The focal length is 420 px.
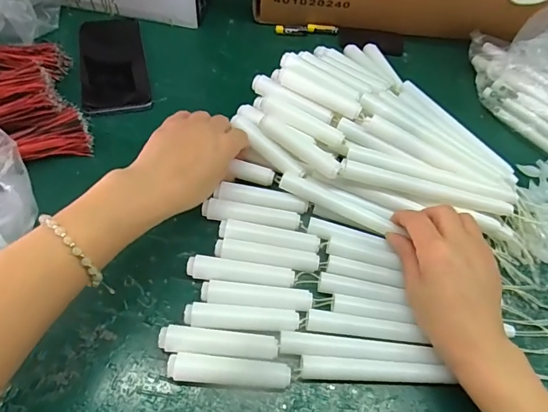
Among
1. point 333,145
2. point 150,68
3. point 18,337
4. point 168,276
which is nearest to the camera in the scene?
point 18,337

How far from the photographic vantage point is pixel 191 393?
31.0cm

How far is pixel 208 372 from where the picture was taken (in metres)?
0.30

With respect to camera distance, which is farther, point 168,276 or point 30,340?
point 168,276

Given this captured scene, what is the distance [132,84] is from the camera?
0.61 m

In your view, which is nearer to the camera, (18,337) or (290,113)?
(18,337)

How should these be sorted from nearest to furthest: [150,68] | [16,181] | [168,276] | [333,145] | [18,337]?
[18,337]
[16,181]
[168,276]
[333,145]
[150,68]

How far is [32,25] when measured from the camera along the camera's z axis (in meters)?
0.46

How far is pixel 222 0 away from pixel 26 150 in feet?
1.10

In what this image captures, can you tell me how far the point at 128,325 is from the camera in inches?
13.10

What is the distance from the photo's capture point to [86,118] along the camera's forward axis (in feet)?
1.41

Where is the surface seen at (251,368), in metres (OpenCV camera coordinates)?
(-0.016, 0.119, 0.307)

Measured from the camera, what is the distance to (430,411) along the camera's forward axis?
31.4cm

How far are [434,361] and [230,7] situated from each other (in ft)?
1.63

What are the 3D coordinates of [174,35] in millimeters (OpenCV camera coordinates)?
(-125, -214, 527)

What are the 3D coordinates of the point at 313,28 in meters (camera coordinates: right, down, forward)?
(0.052, -0.233, 0.549)

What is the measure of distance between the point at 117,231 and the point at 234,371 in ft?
0.43

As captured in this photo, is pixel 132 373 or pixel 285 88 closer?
pixel 132 373

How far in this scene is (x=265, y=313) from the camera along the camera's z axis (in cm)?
33.1

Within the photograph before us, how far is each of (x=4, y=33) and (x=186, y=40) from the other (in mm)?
203

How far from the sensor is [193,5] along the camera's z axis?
0.51 m

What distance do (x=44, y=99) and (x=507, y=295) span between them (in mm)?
476

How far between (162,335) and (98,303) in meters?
0.07
